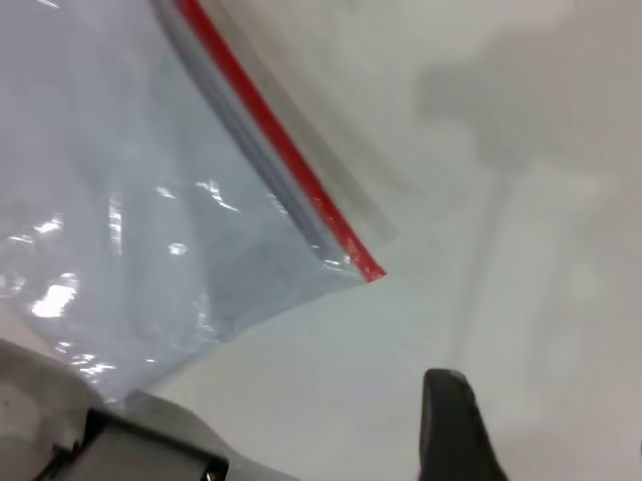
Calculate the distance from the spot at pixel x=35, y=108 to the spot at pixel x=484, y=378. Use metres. 0.287 m
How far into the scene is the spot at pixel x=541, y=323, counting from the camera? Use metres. 0.328 m
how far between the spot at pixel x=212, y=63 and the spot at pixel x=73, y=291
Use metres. 0.175 m
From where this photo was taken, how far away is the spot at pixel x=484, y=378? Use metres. 0.353 m
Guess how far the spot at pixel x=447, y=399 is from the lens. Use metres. 0.109 m
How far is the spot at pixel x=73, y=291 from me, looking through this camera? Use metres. 0.381 m
